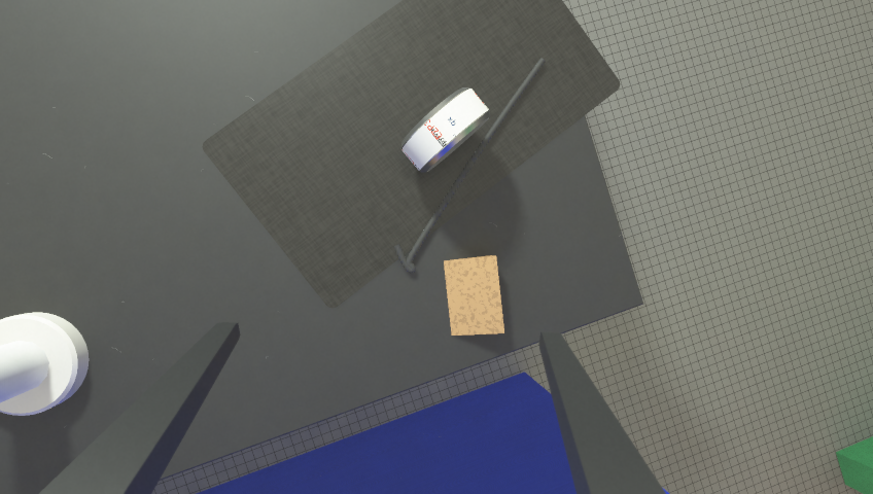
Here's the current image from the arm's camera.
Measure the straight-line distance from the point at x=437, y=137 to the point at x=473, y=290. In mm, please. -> 160
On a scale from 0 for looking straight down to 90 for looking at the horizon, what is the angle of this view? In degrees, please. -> 7
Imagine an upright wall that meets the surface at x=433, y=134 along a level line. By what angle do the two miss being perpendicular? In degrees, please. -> 27
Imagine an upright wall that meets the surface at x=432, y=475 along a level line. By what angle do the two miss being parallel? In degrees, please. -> 0
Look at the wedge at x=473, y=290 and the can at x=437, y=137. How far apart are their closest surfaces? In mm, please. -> 92
